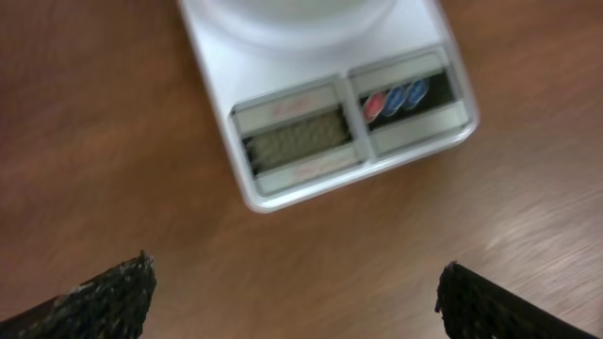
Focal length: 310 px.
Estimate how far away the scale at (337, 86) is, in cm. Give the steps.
Physical span ~ 16.0 cm
Edge pixels: (213, 110), (448, 31)
Span in the image = sqrt((448 - 213)**2 + (110 - 31)**2) = 248 px
Distance from the camera = focal length * physical span / span in the image = 310 * 16.0 / 248 = 20.0 cm
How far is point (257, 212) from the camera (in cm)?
19.4
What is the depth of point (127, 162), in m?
0.194
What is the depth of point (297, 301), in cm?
18.7
